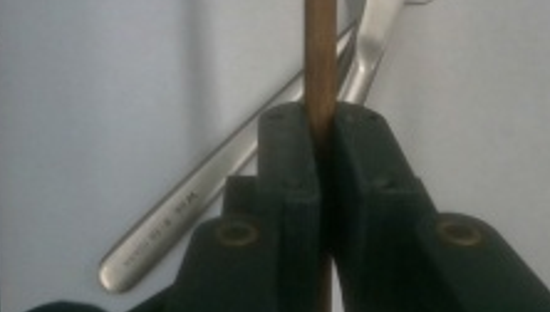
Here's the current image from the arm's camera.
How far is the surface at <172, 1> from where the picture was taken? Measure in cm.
~17 centimeters

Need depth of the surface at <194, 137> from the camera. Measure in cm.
~17 centimeters

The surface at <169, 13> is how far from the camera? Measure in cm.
~17 centimeters

